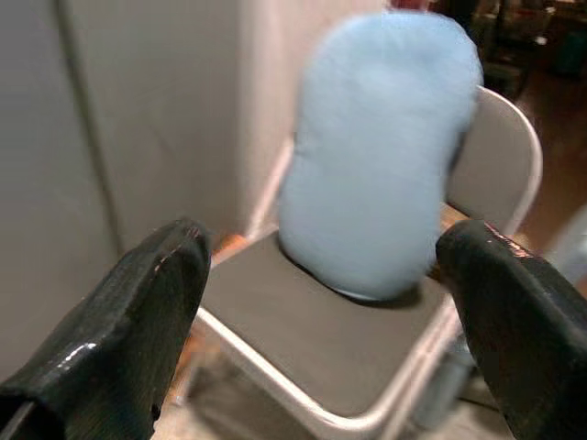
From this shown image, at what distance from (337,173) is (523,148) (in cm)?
25.5

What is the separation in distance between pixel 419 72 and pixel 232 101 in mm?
487

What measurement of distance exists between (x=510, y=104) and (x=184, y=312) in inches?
22.44

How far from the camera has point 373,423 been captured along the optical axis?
466mm

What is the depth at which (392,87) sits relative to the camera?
49.9cm

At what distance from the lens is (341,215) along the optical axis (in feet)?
1.779

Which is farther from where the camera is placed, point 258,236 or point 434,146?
point 258,236

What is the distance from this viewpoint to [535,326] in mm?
66

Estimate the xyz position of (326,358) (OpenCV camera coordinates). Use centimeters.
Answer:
(4.7, 19.9, 51.1)

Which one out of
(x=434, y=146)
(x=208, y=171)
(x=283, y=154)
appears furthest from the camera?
(x=208, y=171)

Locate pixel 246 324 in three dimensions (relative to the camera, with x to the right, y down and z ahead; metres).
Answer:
(-0.069, 0.161, 0.550)

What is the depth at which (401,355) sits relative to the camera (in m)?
0.527

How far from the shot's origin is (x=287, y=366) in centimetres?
50.0

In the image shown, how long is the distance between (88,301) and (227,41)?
83.0 centimetres

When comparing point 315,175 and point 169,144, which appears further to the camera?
point 169,144

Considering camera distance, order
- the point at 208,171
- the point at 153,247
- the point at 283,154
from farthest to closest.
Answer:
1. the point at 208,171
2. the point at 283,154
3. the point at 153,247

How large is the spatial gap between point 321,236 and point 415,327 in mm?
202

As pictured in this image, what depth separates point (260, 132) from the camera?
839 mm

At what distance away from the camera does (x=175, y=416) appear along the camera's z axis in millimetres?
810

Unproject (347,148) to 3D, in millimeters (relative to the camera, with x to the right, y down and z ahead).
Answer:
(79, -97, 534)

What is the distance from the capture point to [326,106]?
54.8 centimetres

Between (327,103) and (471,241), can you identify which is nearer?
(471,241)

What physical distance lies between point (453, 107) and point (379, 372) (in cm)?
37.6
